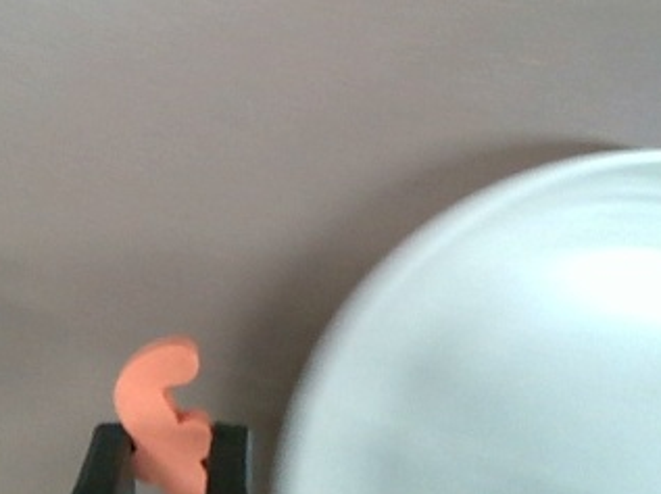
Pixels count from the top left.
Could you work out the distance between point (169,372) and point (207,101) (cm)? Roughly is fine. About 10 centimetres.
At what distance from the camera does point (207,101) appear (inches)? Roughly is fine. Around 9 inches.
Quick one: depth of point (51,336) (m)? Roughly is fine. It's roughly 0.23 metres from the lens.
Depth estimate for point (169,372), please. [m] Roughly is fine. 0.15 metres or so.
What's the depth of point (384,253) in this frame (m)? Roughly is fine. I'd say 0.24 metres.
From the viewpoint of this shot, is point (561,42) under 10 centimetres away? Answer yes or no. no
